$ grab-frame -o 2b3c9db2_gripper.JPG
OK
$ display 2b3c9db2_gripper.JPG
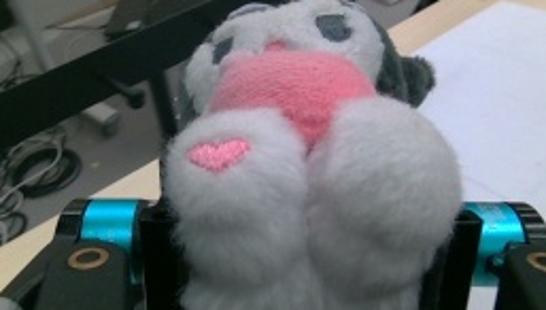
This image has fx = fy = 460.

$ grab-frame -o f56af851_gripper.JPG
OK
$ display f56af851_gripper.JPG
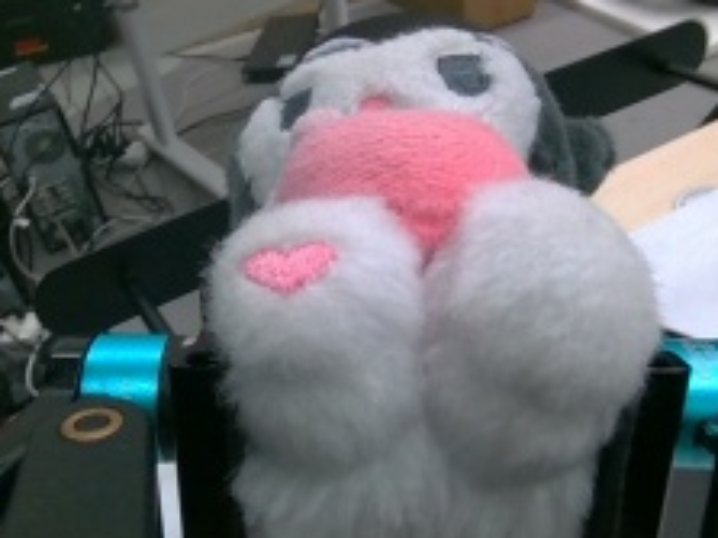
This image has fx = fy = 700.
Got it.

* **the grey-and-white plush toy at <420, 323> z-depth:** 6.4 centimetres.
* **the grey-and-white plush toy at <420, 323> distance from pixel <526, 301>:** 1.0 centimetres.
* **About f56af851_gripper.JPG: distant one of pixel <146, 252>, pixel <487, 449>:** Pixel <146, 252>.
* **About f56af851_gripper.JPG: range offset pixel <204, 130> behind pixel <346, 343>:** 197.6 centimetres.
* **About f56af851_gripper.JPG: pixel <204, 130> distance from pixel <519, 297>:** 207.2 centimetres.
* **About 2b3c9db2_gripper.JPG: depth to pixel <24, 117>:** 20.2 centimetres.
